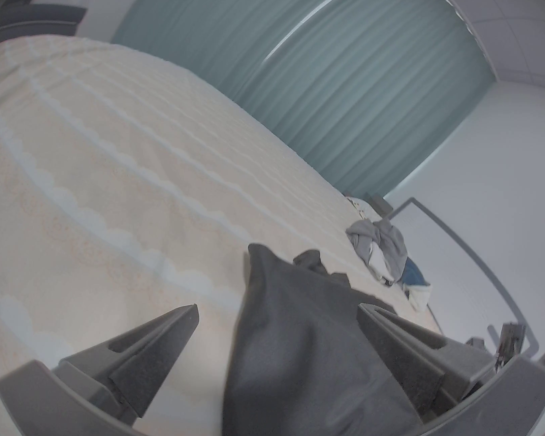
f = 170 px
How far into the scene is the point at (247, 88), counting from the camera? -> 1.209 meters.
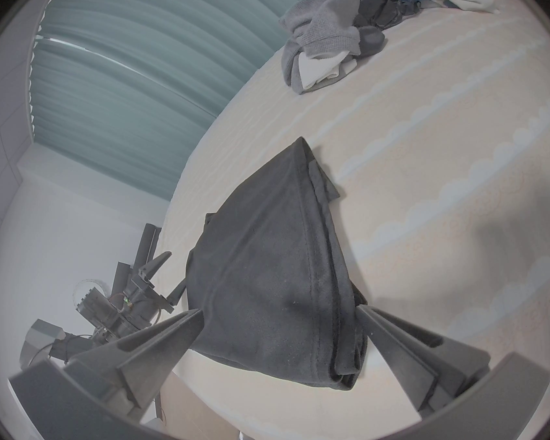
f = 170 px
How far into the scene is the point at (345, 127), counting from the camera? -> 0.169 meters.
